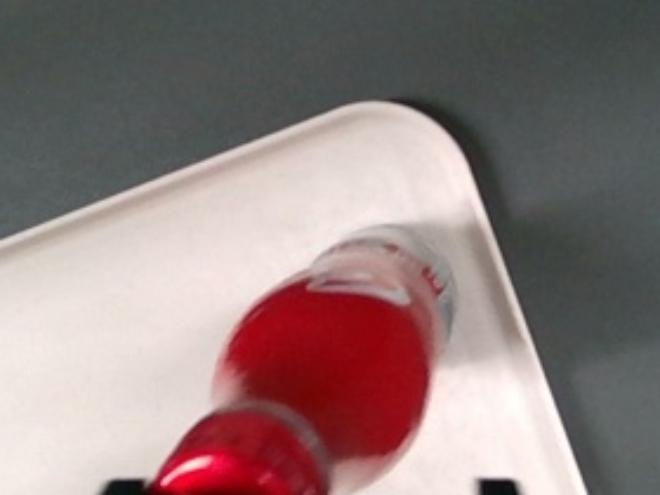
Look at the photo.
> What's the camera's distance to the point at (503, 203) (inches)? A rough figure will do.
12 in.
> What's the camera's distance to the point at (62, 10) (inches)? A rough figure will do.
13 in.
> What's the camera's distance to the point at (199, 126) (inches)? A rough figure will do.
13 in.
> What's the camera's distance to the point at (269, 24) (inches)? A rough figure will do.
12 in.
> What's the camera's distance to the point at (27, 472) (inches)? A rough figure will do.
14 in.
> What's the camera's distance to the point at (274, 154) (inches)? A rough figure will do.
13 in.
